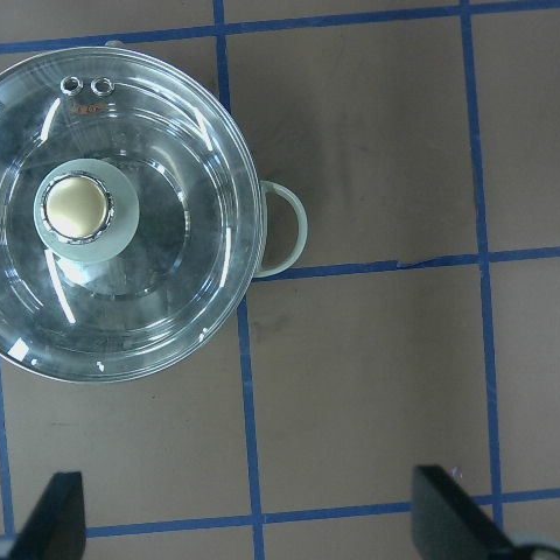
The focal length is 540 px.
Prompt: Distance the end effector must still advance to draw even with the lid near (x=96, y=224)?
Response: 6.8 inches.

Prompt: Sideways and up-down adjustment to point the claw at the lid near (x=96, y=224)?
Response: Left: 3.0 inches, up: 3.0 inches.

